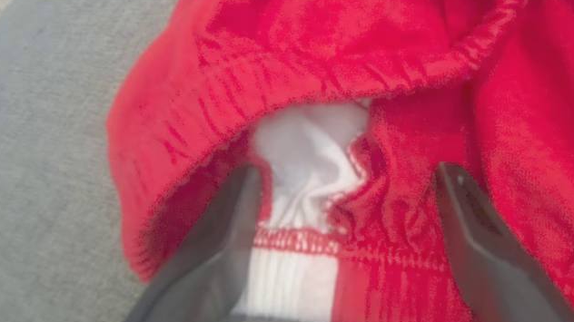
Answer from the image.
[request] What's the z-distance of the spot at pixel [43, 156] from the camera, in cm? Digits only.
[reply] 14.7
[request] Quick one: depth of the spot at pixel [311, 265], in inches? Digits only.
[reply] 3.8
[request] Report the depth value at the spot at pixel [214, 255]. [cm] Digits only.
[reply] 8.5
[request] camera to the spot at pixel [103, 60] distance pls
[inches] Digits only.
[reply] 6.3
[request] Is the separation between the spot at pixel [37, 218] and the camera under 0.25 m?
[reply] Yes
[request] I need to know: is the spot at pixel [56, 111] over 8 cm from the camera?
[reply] Yes
